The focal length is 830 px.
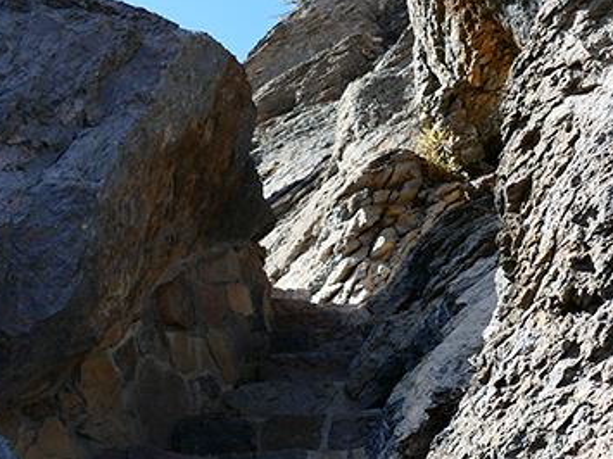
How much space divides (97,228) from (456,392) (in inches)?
67.6

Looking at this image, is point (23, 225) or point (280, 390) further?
point (280, 390)

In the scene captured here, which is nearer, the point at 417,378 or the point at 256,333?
the point at 417,378

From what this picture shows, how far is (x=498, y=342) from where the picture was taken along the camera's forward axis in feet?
9.05

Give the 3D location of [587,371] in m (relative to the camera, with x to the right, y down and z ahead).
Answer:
(0.80, 0.40, 2.28)

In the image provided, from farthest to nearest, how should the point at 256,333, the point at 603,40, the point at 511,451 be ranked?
1. the point at 256,333
2. the point at 603,40
3. the point at 511,451

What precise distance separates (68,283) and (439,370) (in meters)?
1.63

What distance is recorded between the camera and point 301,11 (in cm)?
1597

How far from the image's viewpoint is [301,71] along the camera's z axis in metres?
14.4

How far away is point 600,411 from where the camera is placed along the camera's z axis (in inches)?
85.6

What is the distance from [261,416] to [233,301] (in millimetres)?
987

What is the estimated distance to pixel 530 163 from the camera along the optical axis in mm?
2921

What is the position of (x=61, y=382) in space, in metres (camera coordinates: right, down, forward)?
(-1.17, 0.74, 4.01)

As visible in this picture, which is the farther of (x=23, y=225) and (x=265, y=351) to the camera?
(x=265, y=351)

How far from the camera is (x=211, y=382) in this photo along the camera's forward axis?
4972 millimetres

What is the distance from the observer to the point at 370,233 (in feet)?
26.8

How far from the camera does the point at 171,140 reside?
4.35 m

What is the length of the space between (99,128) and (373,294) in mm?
3229

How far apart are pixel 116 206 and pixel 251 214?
1884 millimetres

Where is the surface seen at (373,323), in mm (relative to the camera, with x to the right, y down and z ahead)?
(479, 669, 5794)

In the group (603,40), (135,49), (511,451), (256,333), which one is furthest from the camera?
(256,333)

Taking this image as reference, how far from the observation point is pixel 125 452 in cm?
411

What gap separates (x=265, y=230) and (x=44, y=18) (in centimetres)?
213
